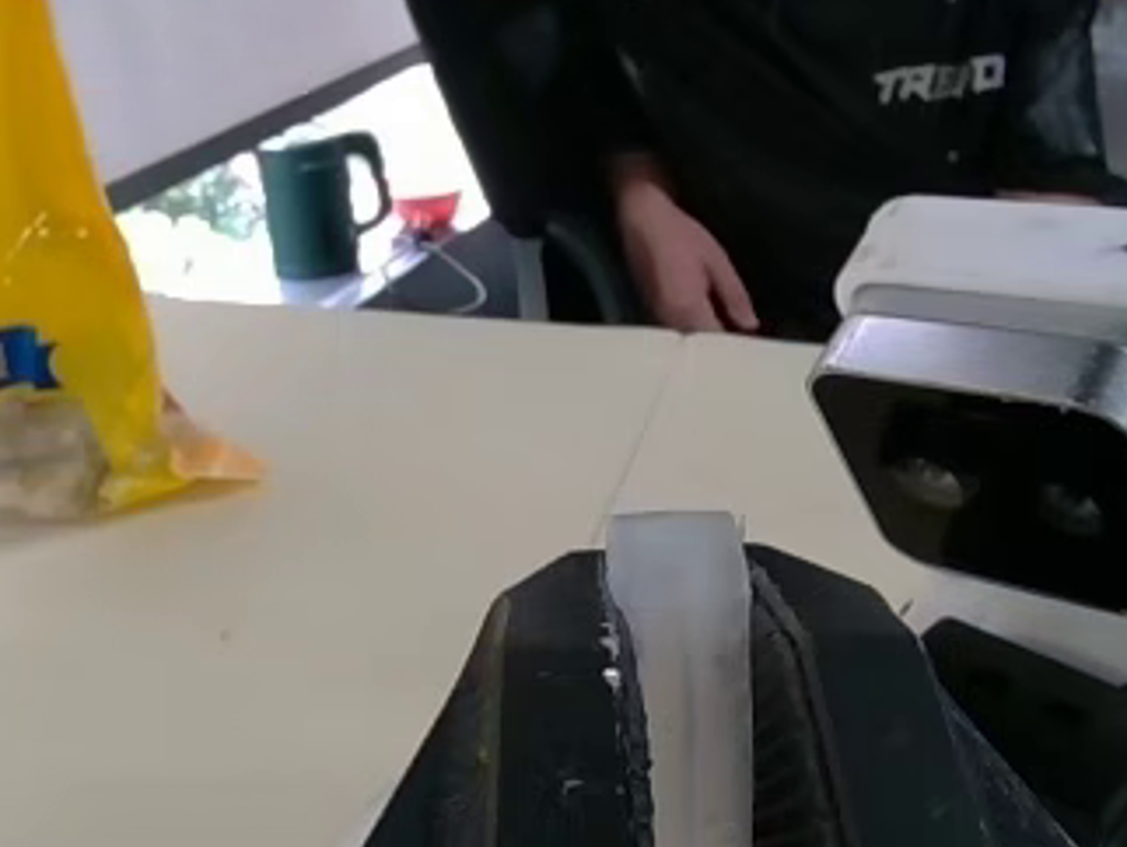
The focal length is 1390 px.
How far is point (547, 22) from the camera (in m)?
1.031
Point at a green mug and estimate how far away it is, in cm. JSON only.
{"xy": [316, 232], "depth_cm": 157.0}
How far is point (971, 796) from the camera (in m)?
0.069
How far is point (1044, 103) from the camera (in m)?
1.012
